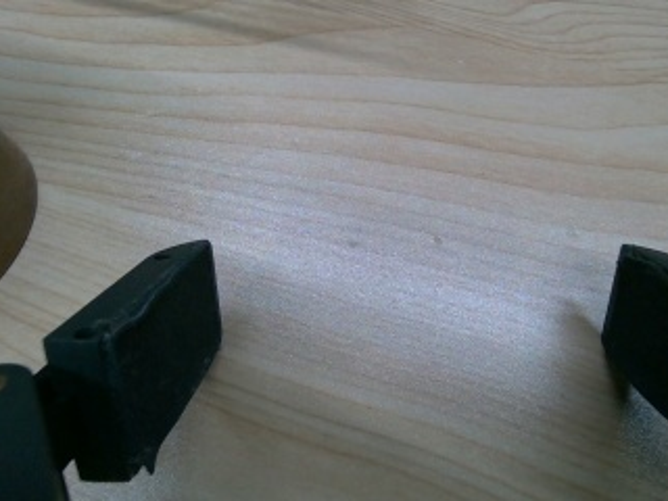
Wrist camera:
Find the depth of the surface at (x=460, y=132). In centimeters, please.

approx. 12.2 cm

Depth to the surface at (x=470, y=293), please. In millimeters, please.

approx. 102 mm

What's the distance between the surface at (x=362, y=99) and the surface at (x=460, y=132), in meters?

approx. 0.030 m

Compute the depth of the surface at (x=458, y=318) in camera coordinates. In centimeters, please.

approx. 9.9 cm

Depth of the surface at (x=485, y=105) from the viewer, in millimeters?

approx. 126 mm

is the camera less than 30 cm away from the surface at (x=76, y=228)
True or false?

true

